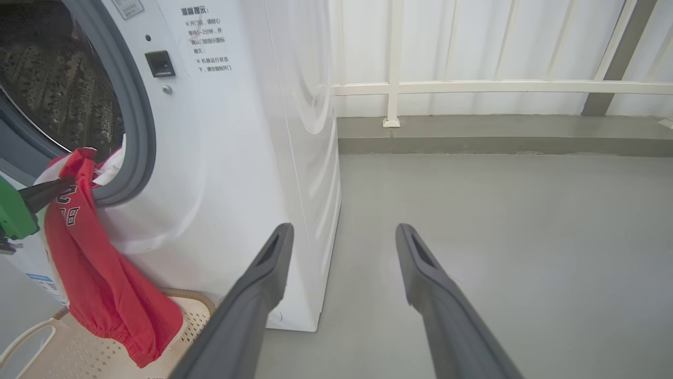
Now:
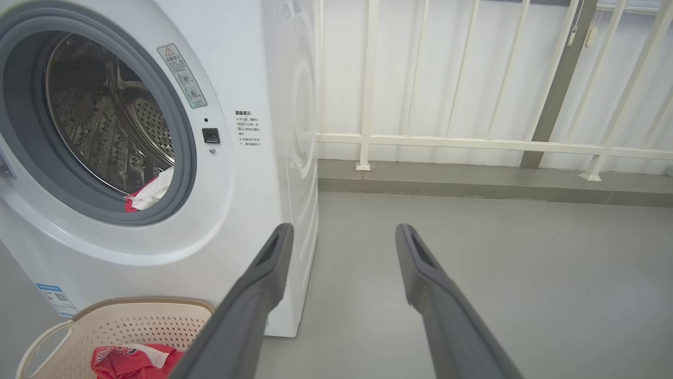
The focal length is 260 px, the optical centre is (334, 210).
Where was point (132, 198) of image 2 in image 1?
[96, 171]
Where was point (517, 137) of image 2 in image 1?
[582, 75]
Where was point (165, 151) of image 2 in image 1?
hidden
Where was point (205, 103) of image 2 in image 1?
[141, 8]
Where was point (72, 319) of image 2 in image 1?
[54, 317]
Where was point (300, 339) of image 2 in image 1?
[321, 333]
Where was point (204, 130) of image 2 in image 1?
[148, 57]
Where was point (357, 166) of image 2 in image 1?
[385, 122]
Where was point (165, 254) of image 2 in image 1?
[145, 239]
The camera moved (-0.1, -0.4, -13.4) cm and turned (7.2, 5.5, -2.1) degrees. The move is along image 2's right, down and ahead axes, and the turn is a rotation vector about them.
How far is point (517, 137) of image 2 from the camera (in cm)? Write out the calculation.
In image 1: (582, 75)
Lens distortion: too large to triangulate
Depth ≈ 125.0 cm
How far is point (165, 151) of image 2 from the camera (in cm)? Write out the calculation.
In image 1: hidden, so can't triangulate
Depth ≈ 77.2 cm
